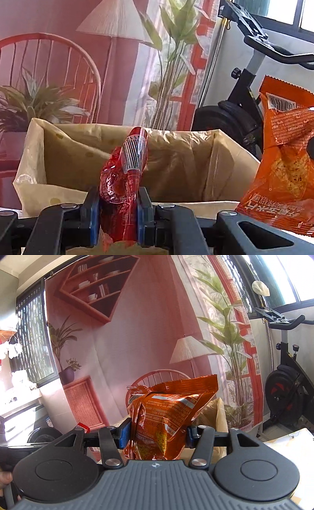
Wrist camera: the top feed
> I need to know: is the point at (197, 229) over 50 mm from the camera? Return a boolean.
true
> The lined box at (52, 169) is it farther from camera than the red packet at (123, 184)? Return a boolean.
true
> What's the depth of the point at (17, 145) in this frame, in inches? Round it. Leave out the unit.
26
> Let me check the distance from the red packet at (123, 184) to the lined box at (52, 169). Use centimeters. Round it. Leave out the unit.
31
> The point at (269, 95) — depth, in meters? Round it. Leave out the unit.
0.22
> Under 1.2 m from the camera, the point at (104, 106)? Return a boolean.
true
